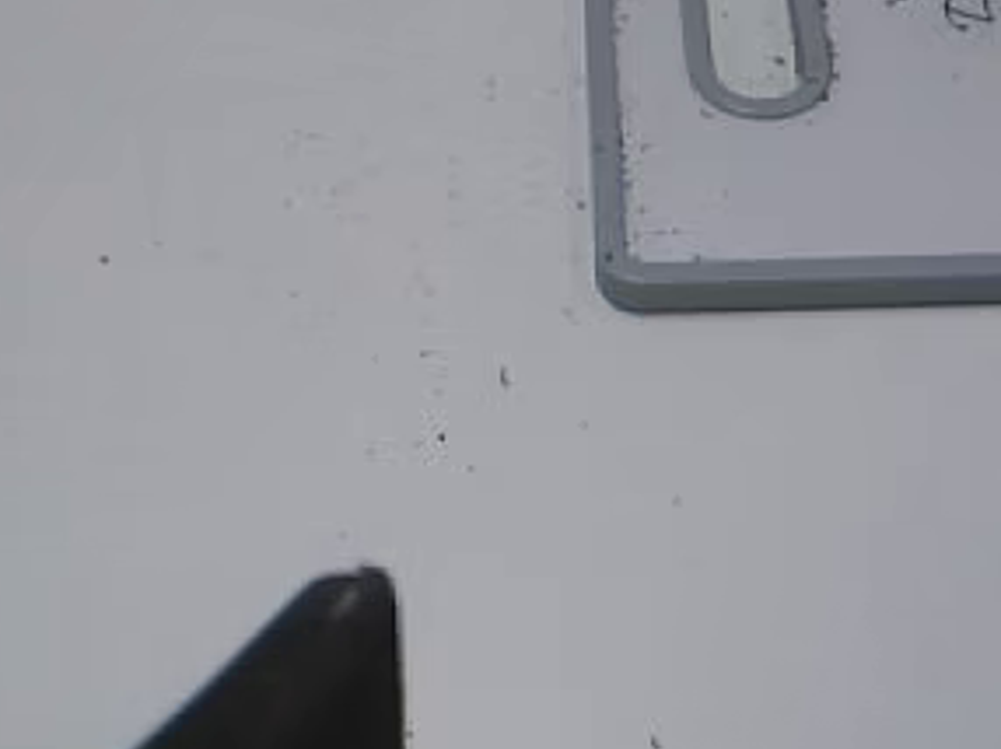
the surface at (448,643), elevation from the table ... 0.00 meters
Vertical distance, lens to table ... 0.34 meters
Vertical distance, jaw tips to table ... 0.23 meters
